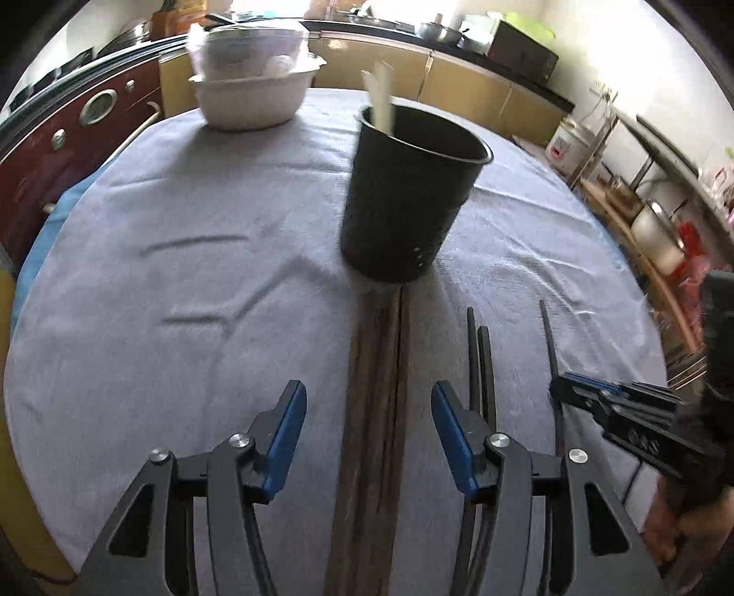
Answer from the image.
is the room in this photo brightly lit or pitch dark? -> it's brightly lit, with light coming in from the back.
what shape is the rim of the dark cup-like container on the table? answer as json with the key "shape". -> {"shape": "round"}
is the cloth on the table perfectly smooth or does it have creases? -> it has some creases in it.
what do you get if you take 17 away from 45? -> 45 minus 17 is 28.
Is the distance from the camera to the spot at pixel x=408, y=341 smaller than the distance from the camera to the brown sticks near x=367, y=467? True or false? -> false
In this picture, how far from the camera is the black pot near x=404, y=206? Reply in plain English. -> Roughly 0.142 m.
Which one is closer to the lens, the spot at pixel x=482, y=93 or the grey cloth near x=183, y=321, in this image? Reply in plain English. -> The grey cloth near x=183, y=321 is closer.
